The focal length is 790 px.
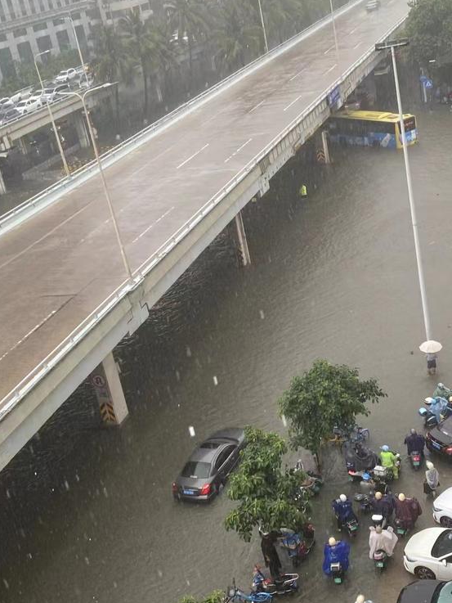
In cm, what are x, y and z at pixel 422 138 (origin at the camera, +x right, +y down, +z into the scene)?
(1181, -975, 4741)

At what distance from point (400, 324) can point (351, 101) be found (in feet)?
109

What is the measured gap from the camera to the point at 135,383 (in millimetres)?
25843

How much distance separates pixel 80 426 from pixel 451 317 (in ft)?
40.9

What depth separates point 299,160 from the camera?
47.9 metres

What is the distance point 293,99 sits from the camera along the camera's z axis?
46182 mm

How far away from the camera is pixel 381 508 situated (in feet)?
55.2

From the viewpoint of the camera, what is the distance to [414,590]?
14.4m

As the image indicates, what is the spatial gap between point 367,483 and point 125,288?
887cm

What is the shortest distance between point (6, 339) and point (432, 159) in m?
28.9

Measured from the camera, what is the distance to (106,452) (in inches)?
882

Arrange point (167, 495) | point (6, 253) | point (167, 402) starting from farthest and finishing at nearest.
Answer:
point (6, 253) > point (167, 402) > point (167, 495)

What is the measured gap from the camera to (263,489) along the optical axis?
621 inches

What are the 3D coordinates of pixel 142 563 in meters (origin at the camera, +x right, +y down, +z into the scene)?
(-1.89, 5.94, 17.82)

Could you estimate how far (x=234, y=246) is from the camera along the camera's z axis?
3415 cm

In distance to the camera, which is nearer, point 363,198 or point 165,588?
point 165,588

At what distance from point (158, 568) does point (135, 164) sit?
25.4 metres

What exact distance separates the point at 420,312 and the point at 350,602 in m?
13.5

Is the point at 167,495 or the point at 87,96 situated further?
the point at 87,96

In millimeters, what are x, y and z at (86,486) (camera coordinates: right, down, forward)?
(-3746, 4950, 21039)

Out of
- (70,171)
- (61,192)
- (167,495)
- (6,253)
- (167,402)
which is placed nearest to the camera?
(167,495)

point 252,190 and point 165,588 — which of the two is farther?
point 252,190

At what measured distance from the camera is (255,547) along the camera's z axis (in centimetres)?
1755
